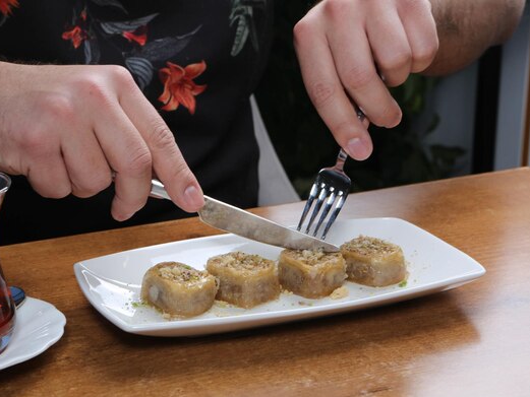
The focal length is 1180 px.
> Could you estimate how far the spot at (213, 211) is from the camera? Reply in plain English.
657 millimetres or so.
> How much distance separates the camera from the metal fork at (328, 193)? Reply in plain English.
Depth: 718 millimetres.
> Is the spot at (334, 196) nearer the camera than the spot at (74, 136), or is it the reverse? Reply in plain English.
The spot at (74, 136), it seems.
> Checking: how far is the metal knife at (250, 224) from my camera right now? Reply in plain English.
Close to 670 millimetres.
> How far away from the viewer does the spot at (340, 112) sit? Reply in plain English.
Roughly 690 millimetres.
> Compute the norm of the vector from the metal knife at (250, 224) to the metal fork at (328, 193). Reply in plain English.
Approximately 71 millimetres.
